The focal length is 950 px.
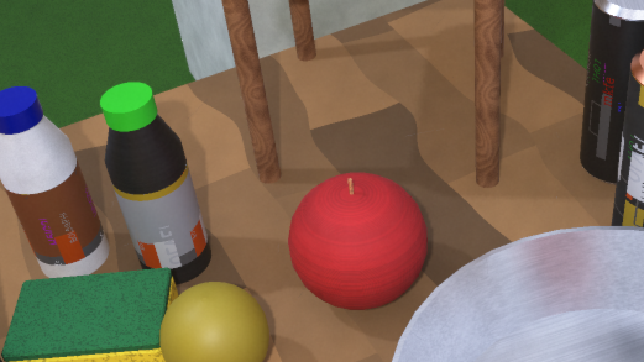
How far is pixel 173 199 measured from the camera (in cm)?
56.6

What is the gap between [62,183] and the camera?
22.71 inches

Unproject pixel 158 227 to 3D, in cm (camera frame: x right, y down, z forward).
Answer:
(-9.9, 2.9, 57.4)

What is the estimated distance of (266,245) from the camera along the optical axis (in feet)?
2.052

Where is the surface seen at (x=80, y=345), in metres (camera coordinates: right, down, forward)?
(-0.137, 0.093, 0.536)

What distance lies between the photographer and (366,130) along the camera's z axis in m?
0.706

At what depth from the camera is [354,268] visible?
525 millimetres

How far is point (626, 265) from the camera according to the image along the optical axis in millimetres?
540

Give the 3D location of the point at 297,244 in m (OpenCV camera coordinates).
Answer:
(-0.014, 0.036, 0.543)

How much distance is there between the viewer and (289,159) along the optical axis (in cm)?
69.0

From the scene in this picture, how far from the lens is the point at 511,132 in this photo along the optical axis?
0.684 m

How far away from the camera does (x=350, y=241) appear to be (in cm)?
52.4
